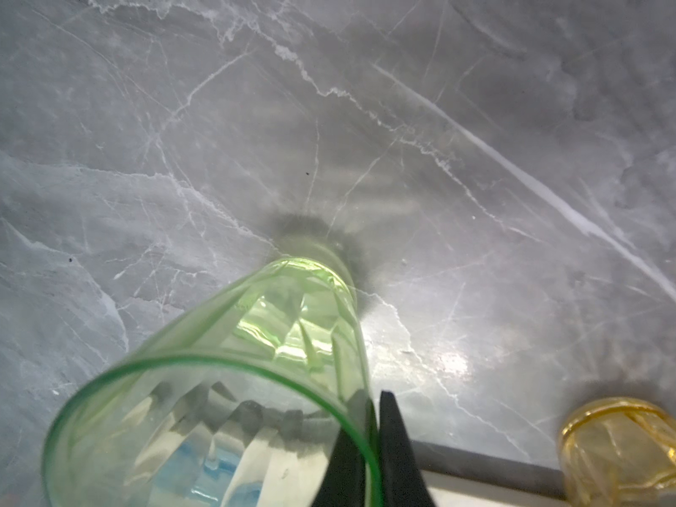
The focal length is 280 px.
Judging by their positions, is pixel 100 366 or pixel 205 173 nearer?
pixel 205 173

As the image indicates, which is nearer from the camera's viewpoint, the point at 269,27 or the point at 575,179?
the point at 575,179

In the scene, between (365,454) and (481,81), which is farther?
(481,81)

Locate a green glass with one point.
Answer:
(217, 395)

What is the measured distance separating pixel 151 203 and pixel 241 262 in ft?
0.210

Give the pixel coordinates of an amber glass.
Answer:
(622, 448)

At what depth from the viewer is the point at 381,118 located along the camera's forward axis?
0.432ft

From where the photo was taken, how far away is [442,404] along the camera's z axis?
0.544 feet

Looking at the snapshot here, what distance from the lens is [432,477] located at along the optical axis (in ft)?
0.563

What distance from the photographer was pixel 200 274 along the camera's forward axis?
0.189 metres

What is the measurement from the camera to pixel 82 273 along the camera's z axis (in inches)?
8.55

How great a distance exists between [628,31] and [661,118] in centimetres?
3.5

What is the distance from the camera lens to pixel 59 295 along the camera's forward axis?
0.230 meters

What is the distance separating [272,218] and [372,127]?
71mm

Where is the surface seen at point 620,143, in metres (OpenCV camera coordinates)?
(0.119, -0.043, 0.106)

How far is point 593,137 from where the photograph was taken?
108 mm

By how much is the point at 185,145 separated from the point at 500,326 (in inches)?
7.64

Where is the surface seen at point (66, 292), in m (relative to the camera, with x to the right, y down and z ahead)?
(-0.190, 0.025, 0.226)

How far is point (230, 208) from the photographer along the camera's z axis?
0.554 feet
